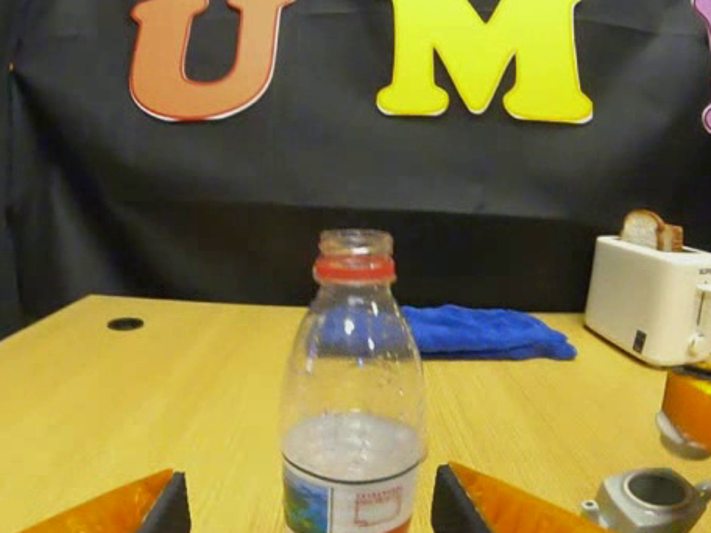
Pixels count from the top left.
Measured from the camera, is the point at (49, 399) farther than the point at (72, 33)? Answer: no
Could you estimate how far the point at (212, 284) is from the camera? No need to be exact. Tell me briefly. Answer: 73cm from the camera.
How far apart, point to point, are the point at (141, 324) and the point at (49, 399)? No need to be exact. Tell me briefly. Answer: 23cm
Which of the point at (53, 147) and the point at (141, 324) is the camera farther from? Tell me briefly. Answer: The more distant is the point at (53, 147).
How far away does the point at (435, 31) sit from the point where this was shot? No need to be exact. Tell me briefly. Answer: I'd estimate 62cm.
